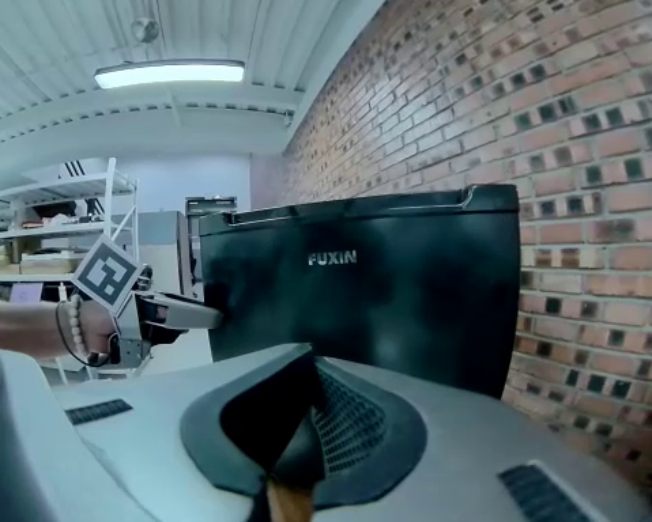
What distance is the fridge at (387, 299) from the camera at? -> 8.3 inches
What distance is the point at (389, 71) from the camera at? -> 28.8 inches
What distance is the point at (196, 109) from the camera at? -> 71.0 inches
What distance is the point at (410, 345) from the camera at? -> 8.3 inches
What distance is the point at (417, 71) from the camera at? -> 24.1 inches
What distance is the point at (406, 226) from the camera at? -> 7.9 inches
